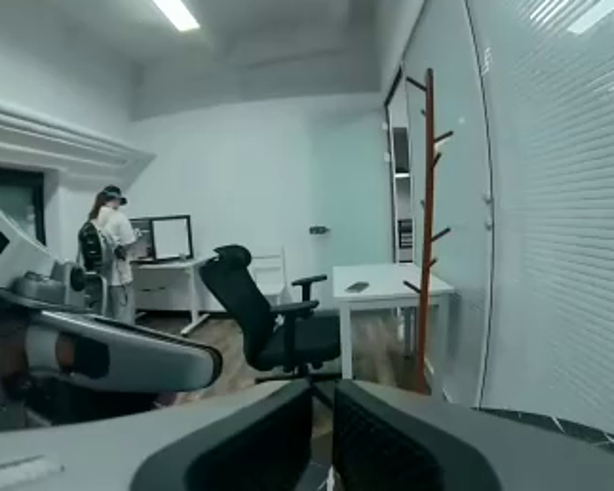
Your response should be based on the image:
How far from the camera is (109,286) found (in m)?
2.380

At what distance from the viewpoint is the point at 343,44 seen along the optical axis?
2793 millimetres

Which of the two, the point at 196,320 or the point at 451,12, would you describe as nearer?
the point at 451,12

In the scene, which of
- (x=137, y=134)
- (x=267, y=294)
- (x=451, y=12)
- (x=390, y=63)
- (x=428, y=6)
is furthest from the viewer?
(x=137, y=134)

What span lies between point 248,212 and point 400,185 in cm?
167.2

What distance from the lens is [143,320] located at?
320.7 cm

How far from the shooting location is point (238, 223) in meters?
3.133

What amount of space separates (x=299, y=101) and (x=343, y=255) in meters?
1.740

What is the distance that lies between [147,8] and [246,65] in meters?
1.223

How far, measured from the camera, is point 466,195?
1135 millimetres

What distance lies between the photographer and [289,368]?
144.4 cm

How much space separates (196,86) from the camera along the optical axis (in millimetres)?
3037

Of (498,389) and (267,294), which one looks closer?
(498,389)

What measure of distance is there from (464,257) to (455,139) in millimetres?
558

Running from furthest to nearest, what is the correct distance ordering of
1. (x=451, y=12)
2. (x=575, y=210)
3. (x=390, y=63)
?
(x=390, y=63) → (x=451, y=12) → (x=575, y=210)

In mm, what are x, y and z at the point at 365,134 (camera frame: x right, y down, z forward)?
(612, -1178, 2859)

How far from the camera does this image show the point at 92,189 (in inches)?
107.05

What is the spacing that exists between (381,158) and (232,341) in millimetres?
2385

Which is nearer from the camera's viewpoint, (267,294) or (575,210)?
(575,210)

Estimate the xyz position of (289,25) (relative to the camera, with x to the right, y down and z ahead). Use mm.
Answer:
(-233, -2522, 2817)

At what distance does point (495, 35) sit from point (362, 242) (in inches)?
92.17

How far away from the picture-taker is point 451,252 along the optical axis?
133.2 cm

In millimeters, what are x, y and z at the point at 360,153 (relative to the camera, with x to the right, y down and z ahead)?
(551, -972, 2884)
